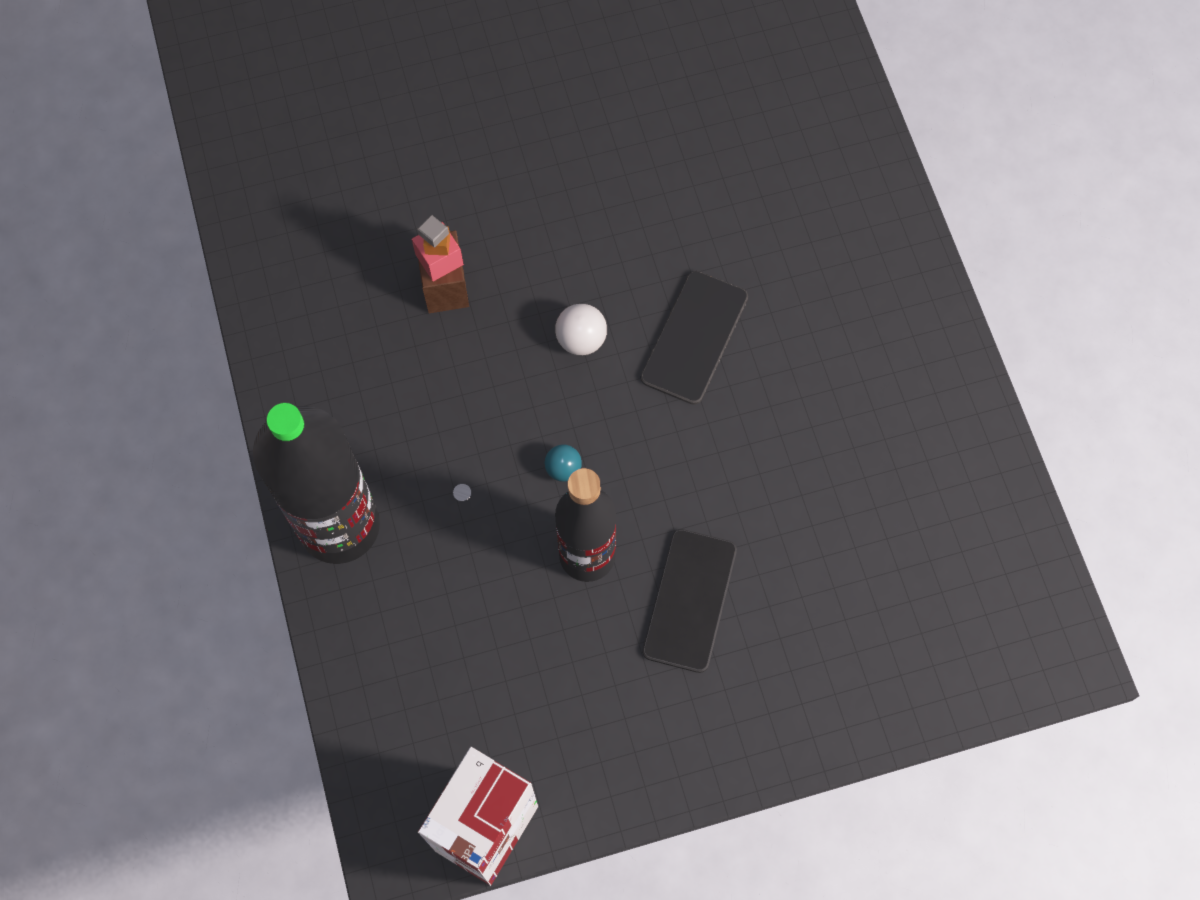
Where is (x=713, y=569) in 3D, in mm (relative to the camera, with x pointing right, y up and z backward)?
(120, -126, -1698)

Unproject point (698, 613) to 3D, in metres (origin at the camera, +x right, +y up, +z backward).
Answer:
(0.103, -0.171, -1.682)

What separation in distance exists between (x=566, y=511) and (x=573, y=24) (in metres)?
0.695

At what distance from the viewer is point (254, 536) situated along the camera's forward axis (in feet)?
7.730

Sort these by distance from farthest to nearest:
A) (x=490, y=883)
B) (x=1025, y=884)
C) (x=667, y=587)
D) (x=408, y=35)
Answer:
1. (x=1025, y=884)
2. (x=408, y=35)
3. (x=667, y=587)
4. (x=490, y=883)

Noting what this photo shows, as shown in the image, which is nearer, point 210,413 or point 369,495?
point 369,495

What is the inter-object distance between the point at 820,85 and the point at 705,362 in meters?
0.390

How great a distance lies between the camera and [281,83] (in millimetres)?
1919

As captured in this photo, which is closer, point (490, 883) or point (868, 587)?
point (490, 883)

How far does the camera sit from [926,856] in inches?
86.30

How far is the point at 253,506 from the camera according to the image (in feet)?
7.783

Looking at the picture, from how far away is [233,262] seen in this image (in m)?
1.836

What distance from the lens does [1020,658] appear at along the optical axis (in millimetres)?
1672

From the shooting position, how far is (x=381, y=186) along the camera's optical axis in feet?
6.133

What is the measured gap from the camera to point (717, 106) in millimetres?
1904

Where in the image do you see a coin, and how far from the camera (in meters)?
(462, 492), 1.736 meters

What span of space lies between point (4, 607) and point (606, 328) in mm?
1089

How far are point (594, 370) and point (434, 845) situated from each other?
55.8 cm
